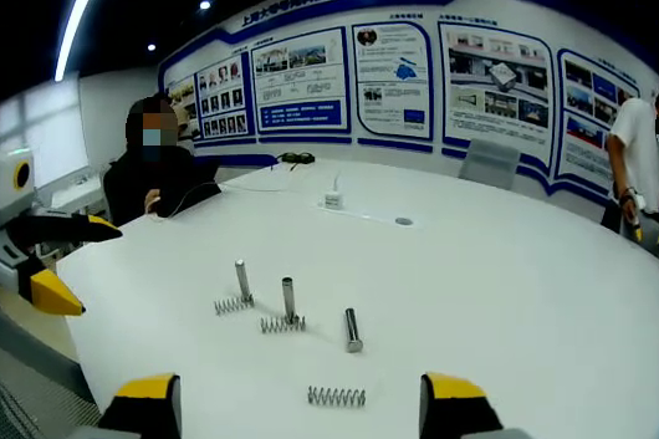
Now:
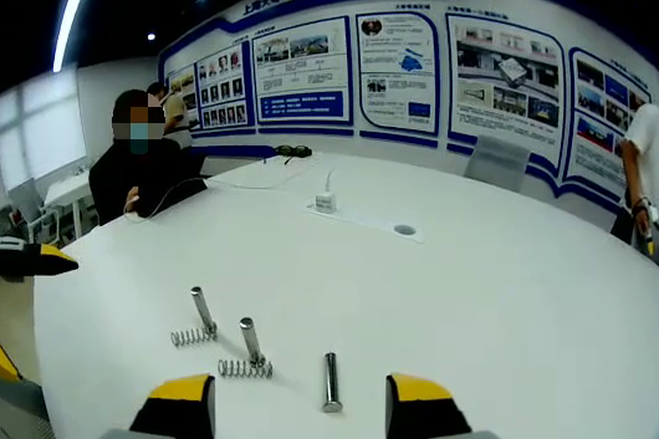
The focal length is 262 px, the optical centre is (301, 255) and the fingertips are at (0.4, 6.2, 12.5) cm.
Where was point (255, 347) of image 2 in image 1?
[291, 306]
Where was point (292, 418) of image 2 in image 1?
[325, 358]
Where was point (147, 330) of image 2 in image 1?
[189, 303]
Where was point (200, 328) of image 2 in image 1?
[238, 298]
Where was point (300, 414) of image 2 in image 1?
[329, 356]
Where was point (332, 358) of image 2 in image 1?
[351, 312]
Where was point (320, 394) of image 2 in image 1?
[344, 340]
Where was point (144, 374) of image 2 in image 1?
[192, 337]
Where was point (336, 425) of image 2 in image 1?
[360, 362]
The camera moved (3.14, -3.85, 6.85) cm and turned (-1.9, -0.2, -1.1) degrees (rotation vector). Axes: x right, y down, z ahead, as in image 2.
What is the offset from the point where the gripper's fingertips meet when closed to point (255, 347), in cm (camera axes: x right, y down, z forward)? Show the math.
Match in image 1: (291, 306)
Lens distortion: too large to triangulate
Estimated depth ≈ 22.5 cm
Right of the camera ≈ -4.2 cm
Down from the camera ≈ 8.4 cm
Offset = (right, down, depth) − fingertips = (-4.2, 8.4, 22.5) − (0.4, 6.2, 12.5) = (-4.6, 2.2, 10.0) cm
If I closed now, would that point be between the fingertips? no
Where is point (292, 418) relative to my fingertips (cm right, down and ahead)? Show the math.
Match in image 1: (325, 358)
Lens distortion: too large to triangulate
Estimated depth ≈ 18.9 cm
Right of the camera ≈ -0.8 cm
Down from the camera ≈ 13.7 cm
Offset = (right, down, depth) − fingertips = (-0.8, 13.7, 18.9) − (0.4, 6.2, 12.5) = (-1.2, 7.5, 6.4) cm
If I closed now, would that point be between the fingertips? no
